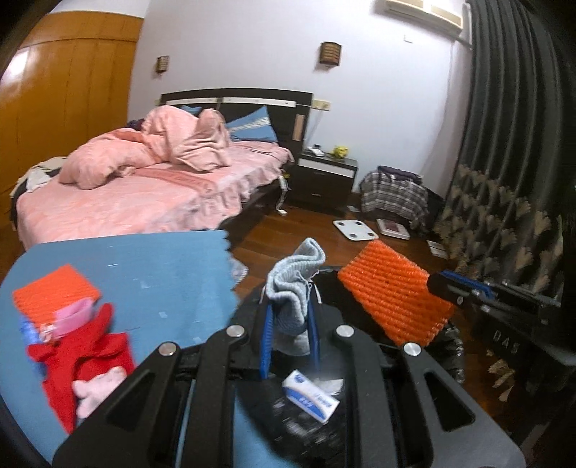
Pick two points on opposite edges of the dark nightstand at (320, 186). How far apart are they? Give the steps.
True size ≈ 45.9 cm
Opposite edges: (318, 210), (324, 156)
Size in the image = √((324 − 318)² + (210 − 156)²) = 54 px
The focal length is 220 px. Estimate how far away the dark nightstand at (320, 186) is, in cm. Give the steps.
Distance = focal length × true size ÷ size in the image = 220 × 45.9 ÷ 54 = 187.0 cm
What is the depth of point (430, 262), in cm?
144.4
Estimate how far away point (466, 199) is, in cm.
128.5
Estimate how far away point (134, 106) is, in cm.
226.8
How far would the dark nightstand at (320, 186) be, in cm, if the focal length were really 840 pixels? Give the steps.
Distance = focal length × true size ÷ size in the image = 840 × 45.9 ÷ 54 = 714.0 cm
